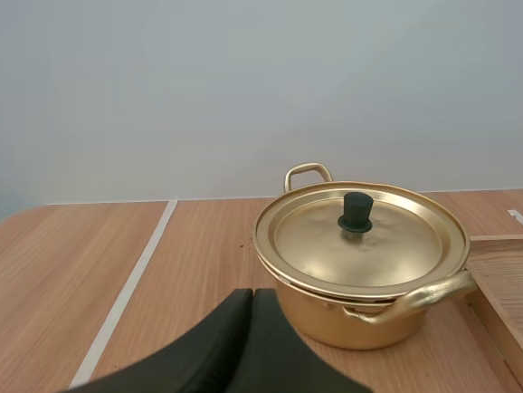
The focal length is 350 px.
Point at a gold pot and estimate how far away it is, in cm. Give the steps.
Location: (361, 255)
Edge pixels: (253, 233), (462, 295)
Size in pixels = √((462 − 253)² + (295 − 233)²) = 218 px
Actual size ≈ 15.9 cm
Depth = focal length × actual size ÷ size in pixels = 350 × 15.9 ÷ 218 = 25.5 cm
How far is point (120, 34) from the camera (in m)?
0.383
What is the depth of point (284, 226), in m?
0.302
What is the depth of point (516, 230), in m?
0.409
